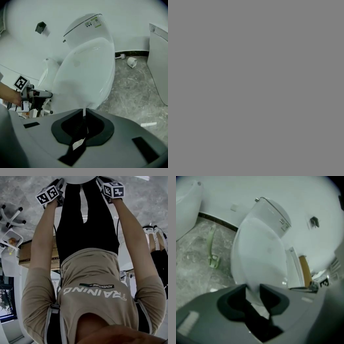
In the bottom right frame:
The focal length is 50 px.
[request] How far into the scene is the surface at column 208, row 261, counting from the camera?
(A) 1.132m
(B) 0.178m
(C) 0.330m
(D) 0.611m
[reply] (C)
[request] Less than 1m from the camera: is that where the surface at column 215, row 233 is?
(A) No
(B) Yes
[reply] (B)
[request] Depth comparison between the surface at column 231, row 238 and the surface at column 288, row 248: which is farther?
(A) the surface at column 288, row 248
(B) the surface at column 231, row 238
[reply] (A)
